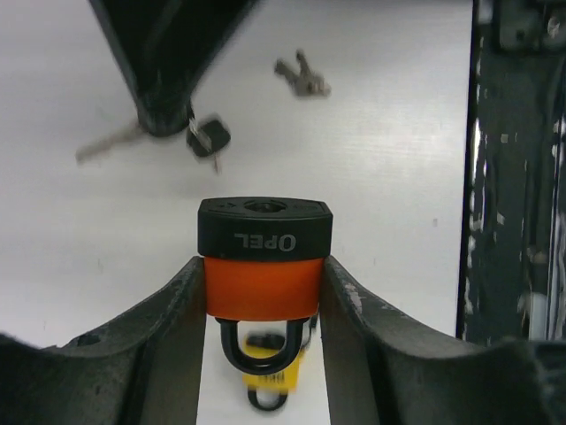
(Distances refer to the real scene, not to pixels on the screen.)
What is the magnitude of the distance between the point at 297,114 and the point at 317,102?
1.9 centimetres

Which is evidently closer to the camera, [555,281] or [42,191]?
[555,281]

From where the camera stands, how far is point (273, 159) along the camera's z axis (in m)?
0.320

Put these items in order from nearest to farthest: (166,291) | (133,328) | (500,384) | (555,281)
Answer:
1. (500,384)
2. (133,328)
3. (166,291)
4. (555,281)

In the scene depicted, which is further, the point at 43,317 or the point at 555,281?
the point at 43,317

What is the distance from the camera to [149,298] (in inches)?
3.92

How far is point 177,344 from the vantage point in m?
0.088

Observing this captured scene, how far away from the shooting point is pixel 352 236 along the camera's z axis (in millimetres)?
314

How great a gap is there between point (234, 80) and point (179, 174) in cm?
9.4

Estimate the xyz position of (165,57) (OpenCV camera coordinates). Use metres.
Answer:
(-0.044, -0.058, 0.141)

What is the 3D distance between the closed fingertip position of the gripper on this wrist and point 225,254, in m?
0.026

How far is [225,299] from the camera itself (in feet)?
0.434

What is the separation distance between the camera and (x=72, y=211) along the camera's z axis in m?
0.342

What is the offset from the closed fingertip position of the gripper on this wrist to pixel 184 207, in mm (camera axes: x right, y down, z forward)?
(-79, -23, 181)

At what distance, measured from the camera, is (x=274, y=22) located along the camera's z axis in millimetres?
318

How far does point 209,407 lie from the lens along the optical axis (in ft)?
1.086

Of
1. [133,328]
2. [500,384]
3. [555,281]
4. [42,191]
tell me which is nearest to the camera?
[500,384]

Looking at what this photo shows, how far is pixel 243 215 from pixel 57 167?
0.295 meters

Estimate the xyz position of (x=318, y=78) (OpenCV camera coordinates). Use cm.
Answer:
(2.9, -11.0, 31.4)

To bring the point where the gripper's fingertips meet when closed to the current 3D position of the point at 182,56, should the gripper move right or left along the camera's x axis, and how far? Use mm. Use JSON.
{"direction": "left", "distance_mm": 31}

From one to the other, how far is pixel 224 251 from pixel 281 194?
0.648 feet

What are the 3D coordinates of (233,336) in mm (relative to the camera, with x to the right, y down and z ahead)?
(-19, 48, 147)

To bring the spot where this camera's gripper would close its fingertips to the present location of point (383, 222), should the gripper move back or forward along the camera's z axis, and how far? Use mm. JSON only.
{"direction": "forward", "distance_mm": 163}

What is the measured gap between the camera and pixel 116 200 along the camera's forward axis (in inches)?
13.25

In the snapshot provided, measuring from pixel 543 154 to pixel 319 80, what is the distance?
0.594 feet

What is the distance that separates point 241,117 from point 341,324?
0.256m

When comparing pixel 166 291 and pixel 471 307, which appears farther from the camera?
pixel 471 307
